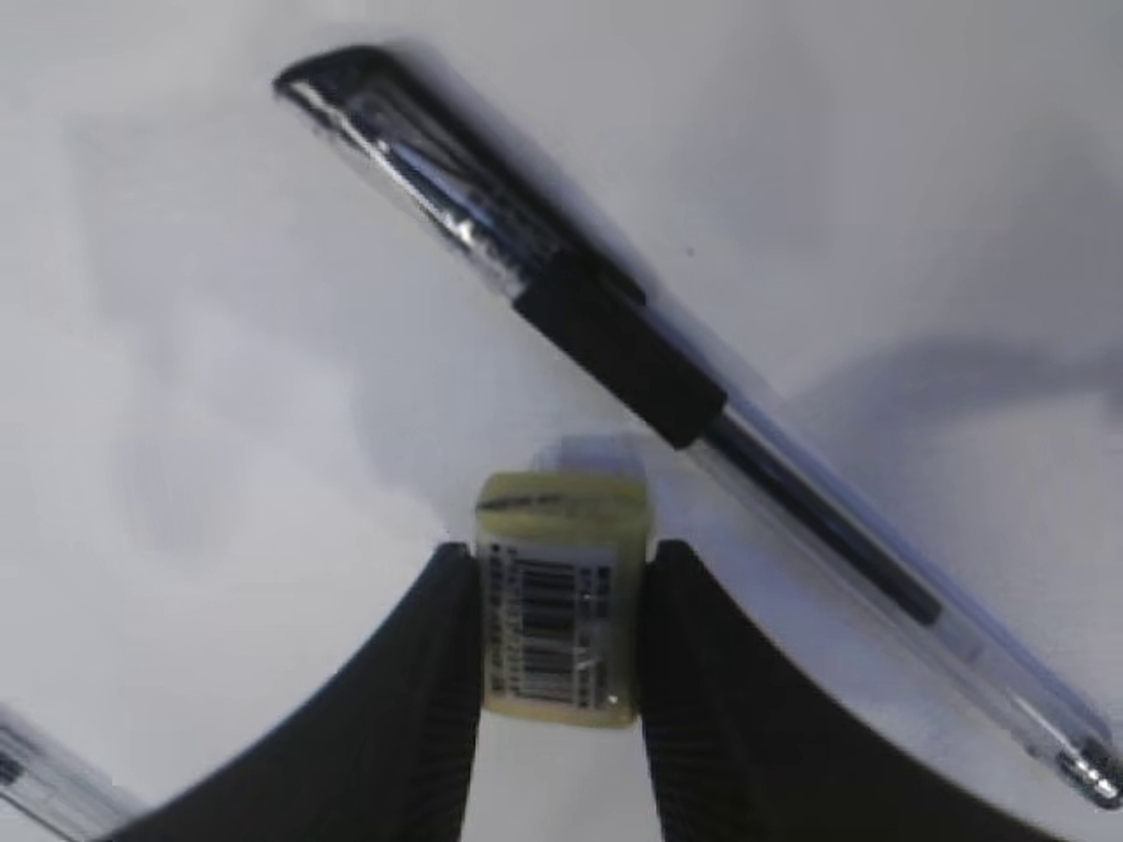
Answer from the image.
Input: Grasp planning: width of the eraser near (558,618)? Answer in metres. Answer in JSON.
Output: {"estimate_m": 0.019}
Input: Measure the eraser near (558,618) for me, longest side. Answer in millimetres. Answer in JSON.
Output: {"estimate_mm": 33}
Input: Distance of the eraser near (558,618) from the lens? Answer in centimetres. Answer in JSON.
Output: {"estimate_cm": 10.7}
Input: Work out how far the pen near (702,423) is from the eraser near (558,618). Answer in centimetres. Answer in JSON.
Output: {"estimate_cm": 3.2}
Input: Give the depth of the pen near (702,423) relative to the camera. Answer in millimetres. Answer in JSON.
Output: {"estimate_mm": 115}
